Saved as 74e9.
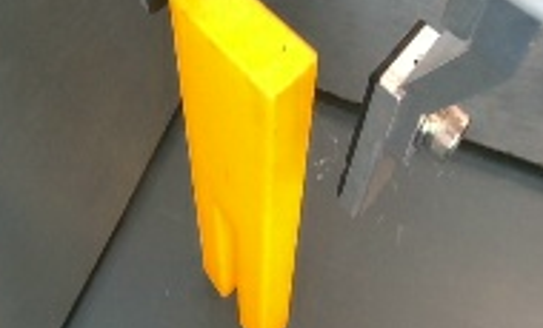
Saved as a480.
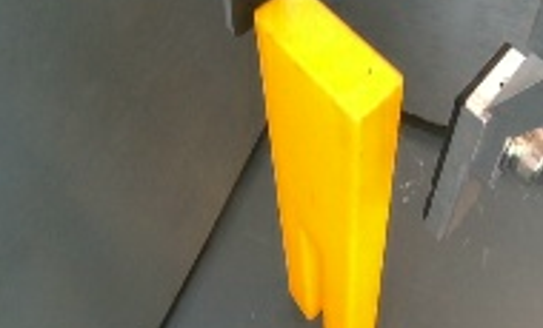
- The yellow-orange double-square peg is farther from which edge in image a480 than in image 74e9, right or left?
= left
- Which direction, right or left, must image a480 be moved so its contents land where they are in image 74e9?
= left
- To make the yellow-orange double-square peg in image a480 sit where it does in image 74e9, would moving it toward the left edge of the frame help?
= yes
